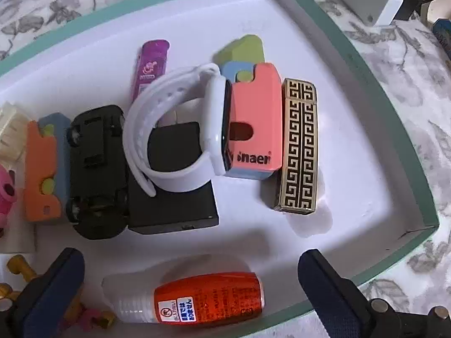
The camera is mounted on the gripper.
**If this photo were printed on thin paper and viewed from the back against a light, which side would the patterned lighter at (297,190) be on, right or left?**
left

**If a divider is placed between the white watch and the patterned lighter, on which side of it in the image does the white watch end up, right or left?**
left

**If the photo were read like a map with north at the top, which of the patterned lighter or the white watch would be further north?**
the white watch

